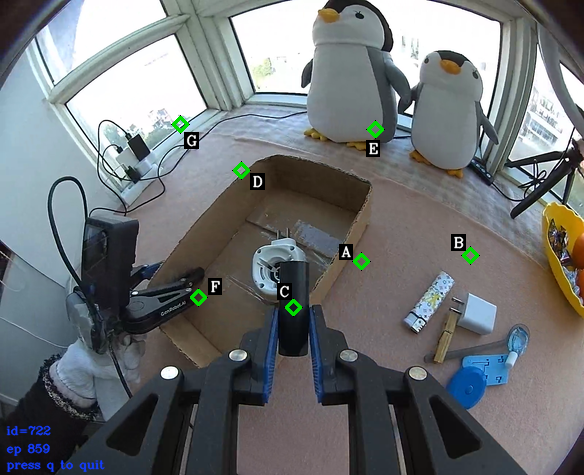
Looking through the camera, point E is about 332 millimetres away.
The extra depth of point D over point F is 121 millimetres.
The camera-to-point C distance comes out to 114 millimetres.
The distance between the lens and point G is 541 millimetres.
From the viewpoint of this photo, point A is 263 millimetres away.
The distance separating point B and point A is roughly 157 millimetres.
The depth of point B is 234 millimetres.
